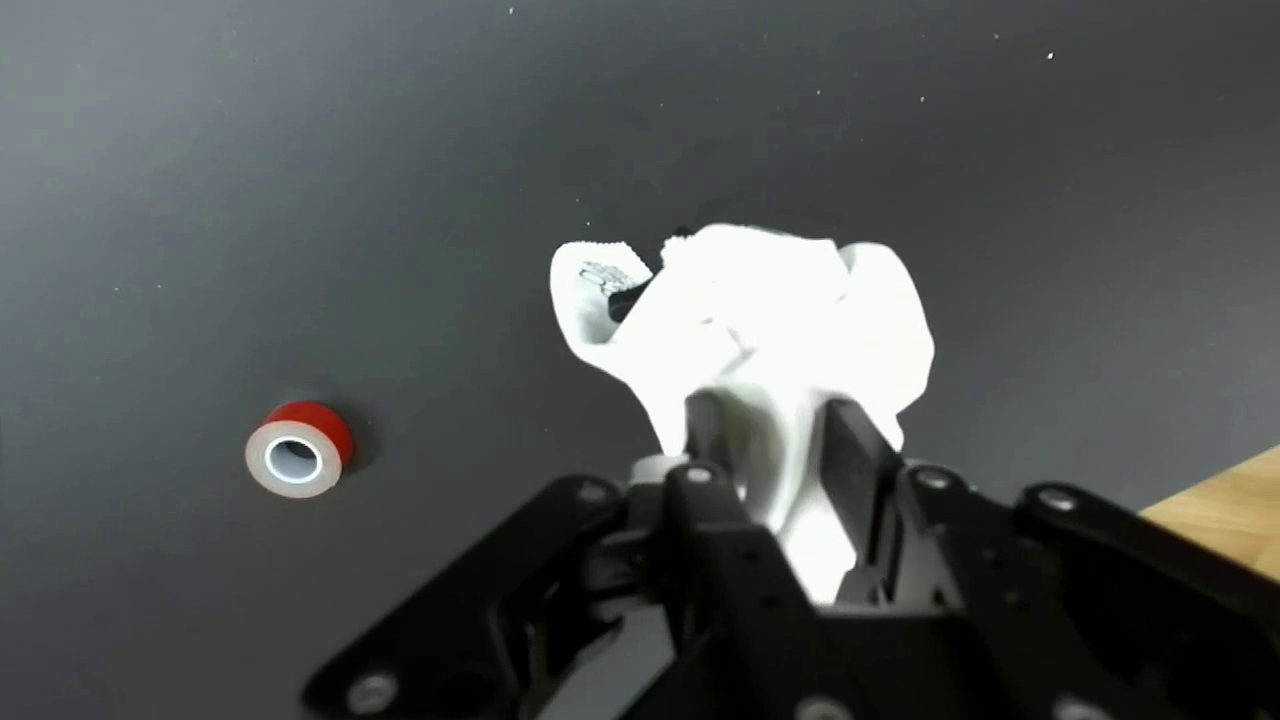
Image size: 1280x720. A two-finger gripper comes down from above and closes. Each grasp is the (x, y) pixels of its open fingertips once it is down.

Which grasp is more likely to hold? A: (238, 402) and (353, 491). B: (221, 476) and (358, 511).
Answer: A

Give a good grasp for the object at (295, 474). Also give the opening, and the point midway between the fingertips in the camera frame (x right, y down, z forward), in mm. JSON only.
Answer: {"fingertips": [[244, 414], [361, 473]], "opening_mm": 73, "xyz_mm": [-202, 48, 436]}

